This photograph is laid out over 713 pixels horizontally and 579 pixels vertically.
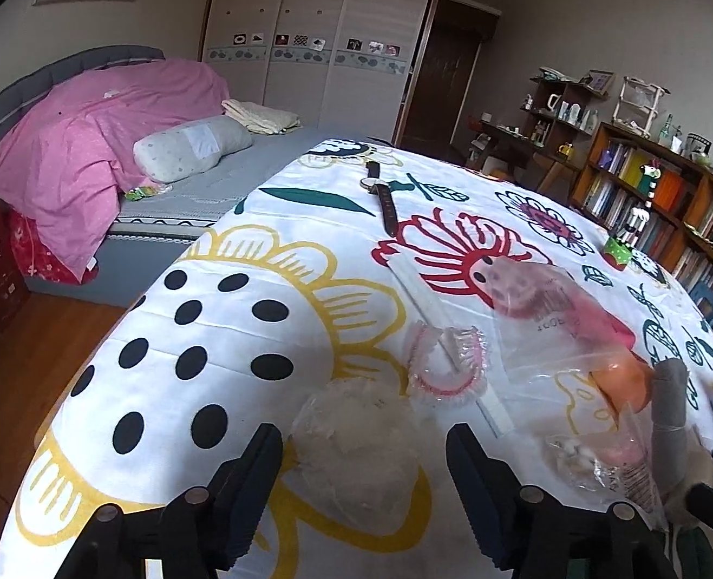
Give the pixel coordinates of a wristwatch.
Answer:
(381, 189)

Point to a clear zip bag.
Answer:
(554, 318)

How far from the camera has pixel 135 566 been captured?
0.044 meters

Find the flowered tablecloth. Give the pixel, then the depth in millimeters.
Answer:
[235, 340], 161 millimeters

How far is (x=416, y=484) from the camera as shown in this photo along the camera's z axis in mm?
117

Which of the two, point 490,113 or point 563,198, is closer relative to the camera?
point 563,198

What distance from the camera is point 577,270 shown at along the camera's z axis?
12.25 inches

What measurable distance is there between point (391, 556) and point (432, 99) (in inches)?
216.02

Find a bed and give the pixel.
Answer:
(110, 140)

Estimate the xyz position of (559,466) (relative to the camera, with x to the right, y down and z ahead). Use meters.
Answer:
(0.105, 0.087, 0.130)

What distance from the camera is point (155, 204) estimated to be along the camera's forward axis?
38.19 inches

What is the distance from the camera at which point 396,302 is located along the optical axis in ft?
0.672

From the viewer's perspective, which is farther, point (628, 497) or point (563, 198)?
point (563, 198)

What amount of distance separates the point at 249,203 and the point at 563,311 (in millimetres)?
265

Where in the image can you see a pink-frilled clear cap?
[446,364]

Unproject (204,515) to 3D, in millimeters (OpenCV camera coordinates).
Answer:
(-38, 53, 61)

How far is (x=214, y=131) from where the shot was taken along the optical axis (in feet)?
4.224

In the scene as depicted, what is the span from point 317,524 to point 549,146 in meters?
2.518

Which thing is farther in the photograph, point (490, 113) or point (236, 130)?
point (490, 113)

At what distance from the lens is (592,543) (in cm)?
4.7

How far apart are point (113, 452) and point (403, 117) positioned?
3.704 meters

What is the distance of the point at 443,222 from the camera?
0.313 meters
